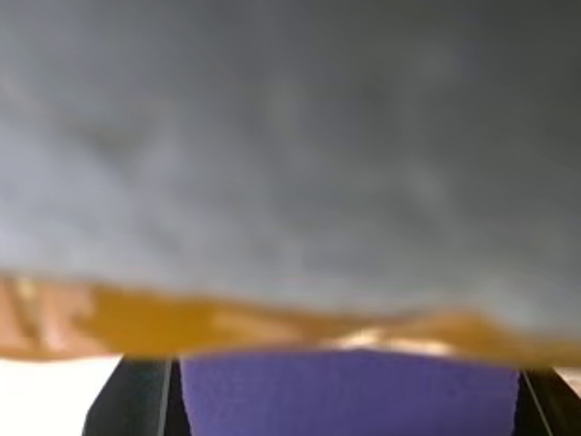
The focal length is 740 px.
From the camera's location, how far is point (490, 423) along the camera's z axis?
2.80 inches

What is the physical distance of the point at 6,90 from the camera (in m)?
0.060

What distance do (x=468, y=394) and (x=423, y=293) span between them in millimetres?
12

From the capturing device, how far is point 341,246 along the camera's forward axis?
0.065 metres

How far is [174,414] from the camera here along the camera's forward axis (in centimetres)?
6.1

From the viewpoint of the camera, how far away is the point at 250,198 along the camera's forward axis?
2.44 inches

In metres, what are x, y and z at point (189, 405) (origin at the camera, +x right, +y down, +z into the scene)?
(-0.009, 0.017, 0.066)

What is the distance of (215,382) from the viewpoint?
0.069 meters

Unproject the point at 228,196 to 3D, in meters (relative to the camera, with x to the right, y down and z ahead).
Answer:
(-0.005, -0.002, 0.062)

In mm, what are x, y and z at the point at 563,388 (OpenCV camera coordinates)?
(25, 16, 70)

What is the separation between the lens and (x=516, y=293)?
7.2cm

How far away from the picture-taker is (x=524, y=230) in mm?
64

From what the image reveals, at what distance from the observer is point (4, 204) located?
77mm

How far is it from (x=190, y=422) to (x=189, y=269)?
0.014m
